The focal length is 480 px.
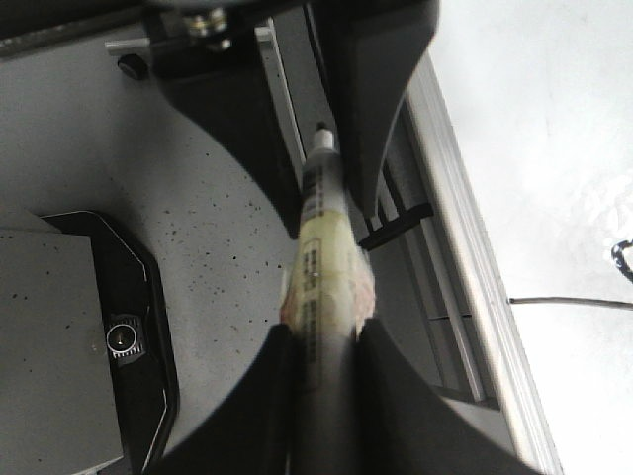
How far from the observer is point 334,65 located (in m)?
0.120

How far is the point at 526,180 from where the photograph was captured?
10.27 inches

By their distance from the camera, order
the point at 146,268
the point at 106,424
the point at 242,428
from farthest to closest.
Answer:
the point at 146,268 → the point at 106,424 → the point at 242,428

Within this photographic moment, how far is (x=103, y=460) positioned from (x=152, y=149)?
64.0cm

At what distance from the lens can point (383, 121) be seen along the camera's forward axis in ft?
0.408

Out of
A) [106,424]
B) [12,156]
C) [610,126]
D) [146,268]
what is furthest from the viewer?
[12,156]

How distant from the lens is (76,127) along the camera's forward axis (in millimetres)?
1060

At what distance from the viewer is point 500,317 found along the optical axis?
268 millimetres

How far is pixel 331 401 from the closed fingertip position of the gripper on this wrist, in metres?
0.021

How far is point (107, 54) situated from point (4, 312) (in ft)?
2.424

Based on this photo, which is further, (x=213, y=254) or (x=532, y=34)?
(x=213, y=254)

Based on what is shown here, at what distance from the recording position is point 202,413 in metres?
0.986

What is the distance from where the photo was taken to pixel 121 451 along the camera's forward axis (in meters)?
0.764

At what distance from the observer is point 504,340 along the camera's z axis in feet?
0.875

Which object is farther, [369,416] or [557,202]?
[557,202]

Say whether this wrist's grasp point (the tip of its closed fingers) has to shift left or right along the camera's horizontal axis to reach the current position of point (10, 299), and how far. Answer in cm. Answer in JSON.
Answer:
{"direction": "left", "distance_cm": 37.4}

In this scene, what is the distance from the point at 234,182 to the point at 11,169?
454 millimetres

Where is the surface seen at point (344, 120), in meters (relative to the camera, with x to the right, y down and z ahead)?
(0.006, -0.028, 0.126)

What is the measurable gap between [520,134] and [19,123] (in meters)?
1.085

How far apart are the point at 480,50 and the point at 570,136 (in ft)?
0.229

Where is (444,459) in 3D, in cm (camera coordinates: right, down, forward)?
(1.6, 3.0, 6.4)

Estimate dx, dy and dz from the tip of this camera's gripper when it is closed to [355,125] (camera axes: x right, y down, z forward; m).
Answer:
(0.008, -0.058, 0.007)

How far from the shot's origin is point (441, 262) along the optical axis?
39.9 cm

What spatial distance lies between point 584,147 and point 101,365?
2.483 ft

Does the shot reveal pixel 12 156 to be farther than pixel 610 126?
Yes

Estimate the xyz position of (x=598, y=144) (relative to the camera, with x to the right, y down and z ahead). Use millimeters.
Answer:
(137, -40, 240)

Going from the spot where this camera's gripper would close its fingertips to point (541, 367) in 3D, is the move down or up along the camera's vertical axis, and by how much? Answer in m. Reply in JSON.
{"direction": "down", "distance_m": 0.042}
